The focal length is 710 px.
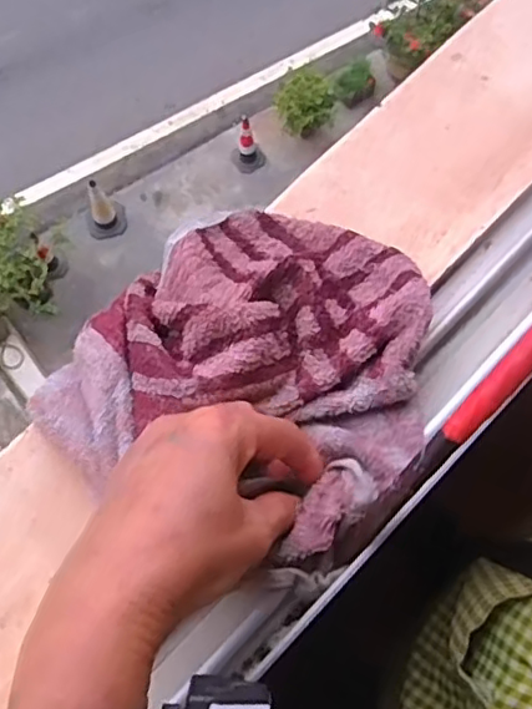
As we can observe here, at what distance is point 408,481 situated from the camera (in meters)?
0.298

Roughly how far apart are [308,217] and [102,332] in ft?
0.445

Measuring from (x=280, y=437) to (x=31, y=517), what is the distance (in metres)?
0.145

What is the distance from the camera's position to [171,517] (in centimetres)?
24.9

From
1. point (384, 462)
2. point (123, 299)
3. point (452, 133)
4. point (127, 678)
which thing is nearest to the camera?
point (127, 678)

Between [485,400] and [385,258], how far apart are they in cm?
12.3

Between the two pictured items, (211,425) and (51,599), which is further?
(211,425)

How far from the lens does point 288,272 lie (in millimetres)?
366

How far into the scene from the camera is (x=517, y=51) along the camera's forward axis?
44.8 centimetres

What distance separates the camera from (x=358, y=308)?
0.369m

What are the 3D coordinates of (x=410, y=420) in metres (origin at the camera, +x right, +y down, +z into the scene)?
(0.071, 0.033, 0.350)

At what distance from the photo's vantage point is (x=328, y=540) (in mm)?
310

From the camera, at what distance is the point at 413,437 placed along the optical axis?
34.0 cm

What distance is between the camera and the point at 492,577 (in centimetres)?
43.8

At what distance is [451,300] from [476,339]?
0.028 m

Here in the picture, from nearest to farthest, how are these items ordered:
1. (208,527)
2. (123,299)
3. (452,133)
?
1. (208,527)
2. (123,299)
3. (452,133)

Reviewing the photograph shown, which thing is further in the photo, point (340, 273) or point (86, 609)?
point (340, 273)

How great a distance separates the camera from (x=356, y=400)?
1.118 feet

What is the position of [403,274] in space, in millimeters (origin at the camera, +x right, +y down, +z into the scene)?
(70, -41, 366)

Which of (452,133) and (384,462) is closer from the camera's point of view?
(384,462)

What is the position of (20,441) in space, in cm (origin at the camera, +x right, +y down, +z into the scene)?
(-12.9, 4.6, 36.7)

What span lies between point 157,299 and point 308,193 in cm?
11.7

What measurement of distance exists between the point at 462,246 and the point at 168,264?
168mm
